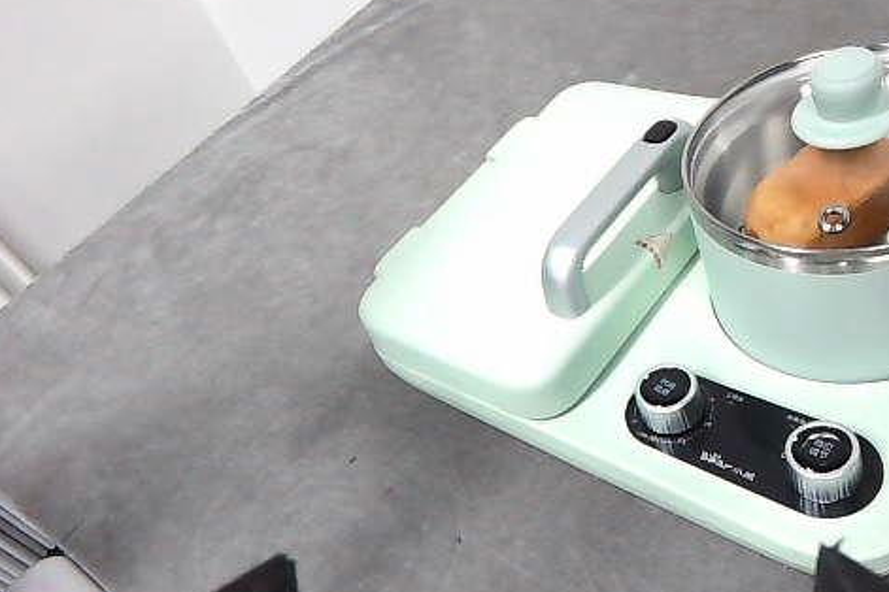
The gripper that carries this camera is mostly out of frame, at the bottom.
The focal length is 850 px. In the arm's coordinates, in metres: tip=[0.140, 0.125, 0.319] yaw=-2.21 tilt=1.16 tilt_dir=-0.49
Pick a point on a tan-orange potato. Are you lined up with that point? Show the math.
Tan-orange potato: pixel (837, 191)
Where the gripper would land, going straight down: below the image
Gap right in the image ≈ 0.086 m
Gap up in the image ≈ 0.275 m
Image right, in the arm's axes = (cos(yaw), sin(yaw)) = (cos(-2.21), sin(-2.21)) = (-0.597, -0.803)
Image up, in the arm's axes = (-sin(yaw), cos(yaw)) = (0.803, -0.597)
Move = gap right × image right + gap up × image up = 0.086 × (-0.597, -0.803) + 0.275 × (0.803, -0.597) = (0.169, -0.233) m
Goal = tip + move = (0.140, 0.125) + (0.169, -0.233) = (0.309, -0.108) m
Distance to move = √(0.169² + (-0.233)²) = 0.288 m
Lined up (within 0.02 m)? 0.288 ≥ 0.02, so no
